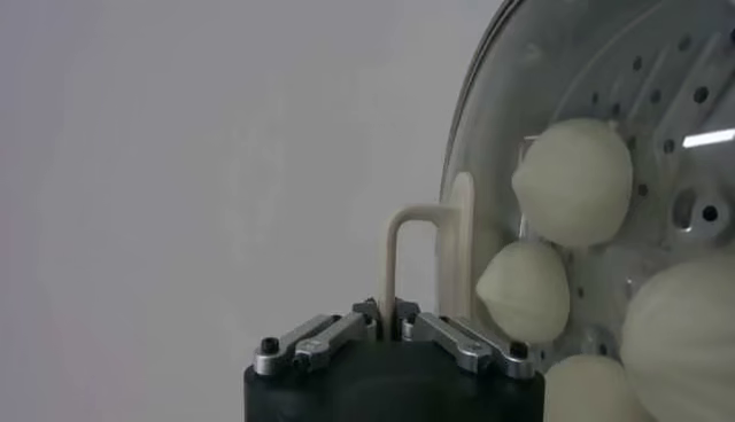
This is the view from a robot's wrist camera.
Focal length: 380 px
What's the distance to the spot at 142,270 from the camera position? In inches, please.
20.6 inches
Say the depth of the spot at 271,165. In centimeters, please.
52.0 centimeters
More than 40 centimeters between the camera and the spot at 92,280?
yes
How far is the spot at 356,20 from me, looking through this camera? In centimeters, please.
49.6 centimeters
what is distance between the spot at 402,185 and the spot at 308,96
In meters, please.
0.172 meters
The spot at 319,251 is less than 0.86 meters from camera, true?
yes
